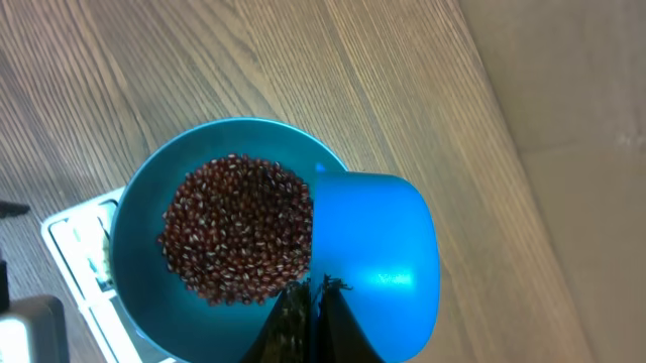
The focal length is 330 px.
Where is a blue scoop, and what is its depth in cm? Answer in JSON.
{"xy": [375, 243], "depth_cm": 9.5}
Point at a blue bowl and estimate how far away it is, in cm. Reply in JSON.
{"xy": [203, 333], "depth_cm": 23.4}
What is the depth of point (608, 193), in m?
0.330
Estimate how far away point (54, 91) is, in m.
0.273
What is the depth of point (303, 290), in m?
0.085
